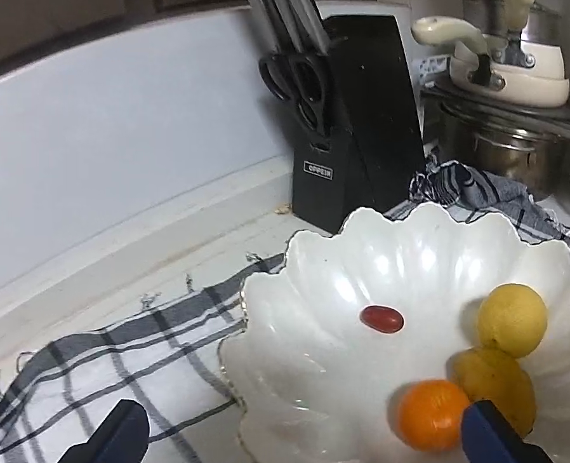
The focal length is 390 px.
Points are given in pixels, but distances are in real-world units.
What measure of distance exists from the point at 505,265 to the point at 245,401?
245 mm

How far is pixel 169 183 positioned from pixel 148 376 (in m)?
0.21

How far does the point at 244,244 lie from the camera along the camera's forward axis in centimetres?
43.7

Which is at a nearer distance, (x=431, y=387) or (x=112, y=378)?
(x=431, y=387)

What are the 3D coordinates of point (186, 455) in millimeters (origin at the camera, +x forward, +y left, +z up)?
(227, 69, -149)

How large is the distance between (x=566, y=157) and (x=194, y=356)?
1.879 ft

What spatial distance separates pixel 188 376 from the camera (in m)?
0.28

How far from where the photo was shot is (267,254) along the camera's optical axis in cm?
41.7

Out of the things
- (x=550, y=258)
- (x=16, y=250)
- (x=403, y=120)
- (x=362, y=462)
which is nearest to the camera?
(x=362, y=462)

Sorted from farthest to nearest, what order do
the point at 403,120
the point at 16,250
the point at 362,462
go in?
the point at 403,120, the point at 16,250, the point at 362,462

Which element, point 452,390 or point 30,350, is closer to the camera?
point 452,390

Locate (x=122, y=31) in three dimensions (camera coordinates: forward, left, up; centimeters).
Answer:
(33.0, 16.0, 20.4)

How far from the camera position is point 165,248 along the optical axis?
417 mm

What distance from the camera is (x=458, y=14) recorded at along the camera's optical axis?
0.54 meters

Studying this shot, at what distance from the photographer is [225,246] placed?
439mm

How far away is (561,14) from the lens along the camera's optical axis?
0.44 metres

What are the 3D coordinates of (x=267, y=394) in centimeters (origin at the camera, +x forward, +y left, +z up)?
(22.1, 1.1, -9.8)

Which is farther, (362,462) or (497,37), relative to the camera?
(497,37)

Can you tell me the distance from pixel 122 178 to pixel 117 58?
0.12 metres

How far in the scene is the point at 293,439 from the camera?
199mm

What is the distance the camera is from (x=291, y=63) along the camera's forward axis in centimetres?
33.6

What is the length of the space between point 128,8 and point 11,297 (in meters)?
0.33

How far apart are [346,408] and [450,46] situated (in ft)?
1.76
